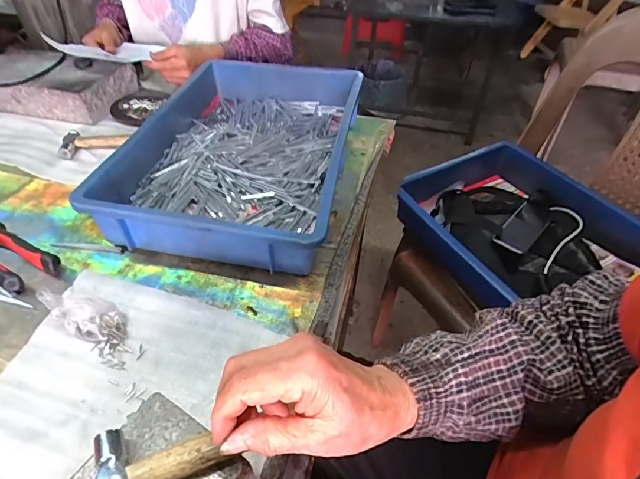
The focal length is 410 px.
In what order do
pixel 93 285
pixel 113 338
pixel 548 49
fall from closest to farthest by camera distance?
pixel 113 338, pixel 93 285, pixel 548 49

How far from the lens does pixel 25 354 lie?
40.6 cm

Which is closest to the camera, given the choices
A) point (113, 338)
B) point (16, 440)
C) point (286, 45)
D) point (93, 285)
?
point (16, 440)

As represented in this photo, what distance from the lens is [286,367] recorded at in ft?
0.775

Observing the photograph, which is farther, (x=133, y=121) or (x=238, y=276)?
(x=133, y=121)

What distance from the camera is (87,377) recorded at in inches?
15.47

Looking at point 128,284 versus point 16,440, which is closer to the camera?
point 16,440

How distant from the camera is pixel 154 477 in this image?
0.880 ft

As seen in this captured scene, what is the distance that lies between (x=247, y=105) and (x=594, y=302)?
65.3 centimetres

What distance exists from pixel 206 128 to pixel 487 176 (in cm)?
53.8

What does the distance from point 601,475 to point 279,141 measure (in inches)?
22.44

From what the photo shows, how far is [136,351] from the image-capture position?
0.417m

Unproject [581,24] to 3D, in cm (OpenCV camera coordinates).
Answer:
(141.0, -115.9, 221.8)

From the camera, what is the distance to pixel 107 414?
0.370 metres

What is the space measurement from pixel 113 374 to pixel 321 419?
0.256 metres

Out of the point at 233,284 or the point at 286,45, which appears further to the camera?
the point at 286,45

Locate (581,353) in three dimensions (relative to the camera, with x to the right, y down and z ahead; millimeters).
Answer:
(200, 87, 314)

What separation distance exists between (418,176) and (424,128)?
4.308 ft

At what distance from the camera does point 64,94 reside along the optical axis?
2.315 feet

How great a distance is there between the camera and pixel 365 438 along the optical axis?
0.250 meters

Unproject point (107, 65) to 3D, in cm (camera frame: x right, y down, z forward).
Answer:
(-40.0, -32.7, 77.4)

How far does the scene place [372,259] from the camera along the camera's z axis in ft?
4.295

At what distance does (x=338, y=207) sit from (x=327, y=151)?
12.3 cm
